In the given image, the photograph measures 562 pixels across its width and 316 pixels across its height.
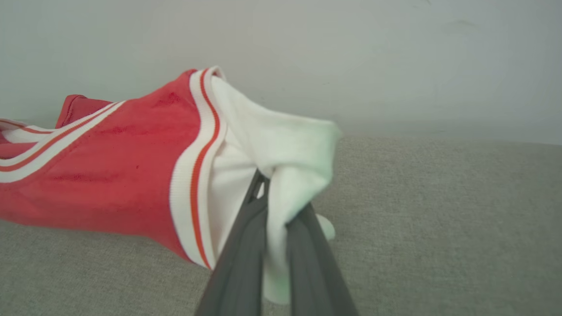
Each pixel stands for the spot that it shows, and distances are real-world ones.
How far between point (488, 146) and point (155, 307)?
35.4 centimetres

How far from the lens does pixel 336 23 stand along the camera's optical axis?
31.7 centimetres

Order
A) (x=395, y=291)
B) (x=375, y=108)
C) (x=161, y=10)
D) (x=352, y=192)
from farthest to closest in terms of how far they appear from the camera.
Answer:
(x=375, y=108) → (x=161, y=10) → (x=352, y=192) → (x=395, y=291)

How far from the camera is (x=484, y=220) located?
0.200 meters

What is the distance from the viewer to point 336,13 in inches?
12.16

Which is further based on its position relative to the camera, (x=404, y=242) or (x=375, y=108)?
(x=375, y=108)

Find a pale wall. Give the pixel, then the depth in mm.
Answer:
(401, 55), 338 mm

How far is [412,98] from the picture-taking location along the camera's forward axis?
0.388 metres

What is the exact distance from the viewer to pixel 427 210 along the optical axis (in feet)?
0.681

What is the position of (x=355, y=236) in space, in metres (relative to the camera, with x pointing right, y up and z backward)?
(0.059, -0.062, -0.192)

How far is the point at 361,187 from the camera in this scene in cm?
22.7

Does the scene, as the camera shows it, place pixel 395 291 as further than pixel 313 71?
No

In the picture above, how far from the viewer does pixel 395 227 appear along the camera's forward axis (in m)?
0.197

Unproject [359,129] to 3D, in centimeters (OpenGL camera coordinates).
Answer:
(14.6, 5.5, -44.6)

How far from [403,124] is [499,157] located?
0.617 ft

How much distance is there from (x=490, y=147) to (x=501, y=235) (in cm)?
11.8

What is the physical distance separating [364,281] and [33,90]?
2.264ft

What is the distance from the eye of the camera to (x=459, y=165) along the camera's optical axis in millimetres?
246
